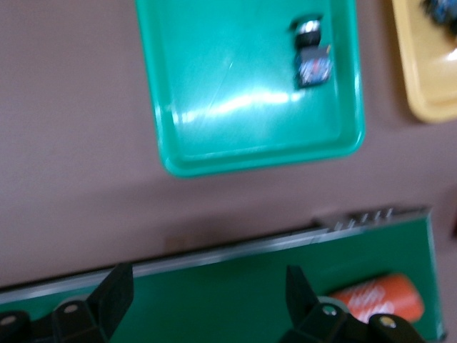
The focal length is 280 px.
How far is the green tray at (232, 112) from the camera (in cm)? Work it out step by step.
Physical size ≈ 25.0 cm
Edge pixels: (150, 89), (360, 73)
Apparent size = √((360 - 150)² + (89 - 73)²) = 211 px
Distance = focal length × physical size / apparent size = 280 × 25.0 / 211 = 33.2 cm
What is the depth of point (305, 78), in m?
0.322
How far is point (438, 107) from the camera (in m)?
0.336
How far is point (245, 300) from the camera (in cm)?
30.9
